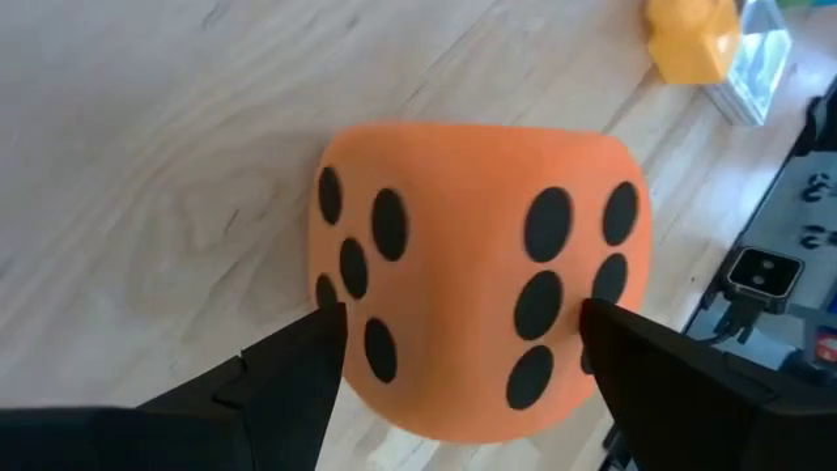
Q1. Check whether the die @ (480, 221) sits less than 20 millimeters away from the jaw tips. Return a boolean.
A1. False

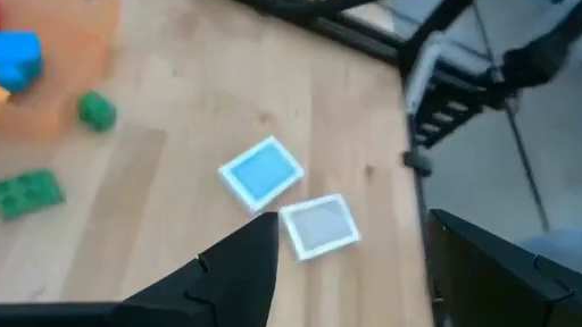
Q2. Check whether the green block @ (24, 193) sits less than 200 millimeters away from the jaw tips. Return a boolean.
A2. False

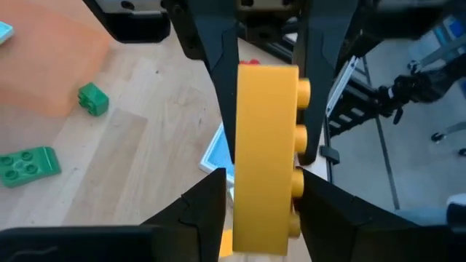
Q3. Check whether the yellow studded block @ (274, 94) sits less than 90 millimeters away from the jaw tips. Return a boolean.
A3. True

